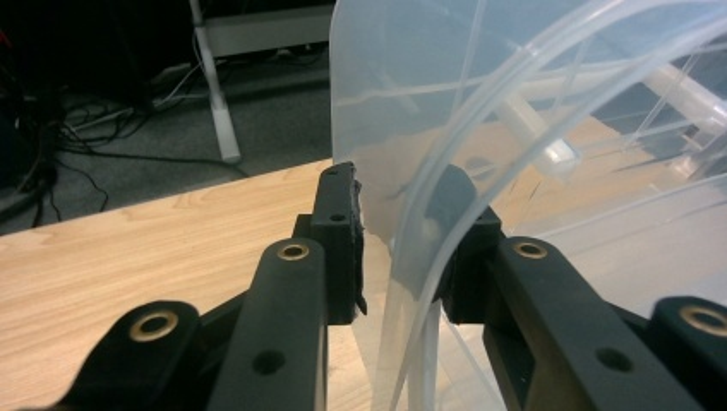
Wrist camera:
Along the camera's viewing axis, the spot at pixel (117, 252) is 351 millimetres out.
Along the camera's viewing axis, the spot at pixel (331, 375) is 285 millimetres out.
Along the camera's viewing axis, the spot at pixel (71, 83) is 1518 millimetres out.
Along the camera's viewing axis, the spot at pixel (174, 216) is 385 millimetres out.
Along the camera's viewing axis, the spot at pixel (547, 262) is 75 millimetres out.
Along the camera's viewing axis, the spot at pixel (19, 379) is 272 millimetres out.
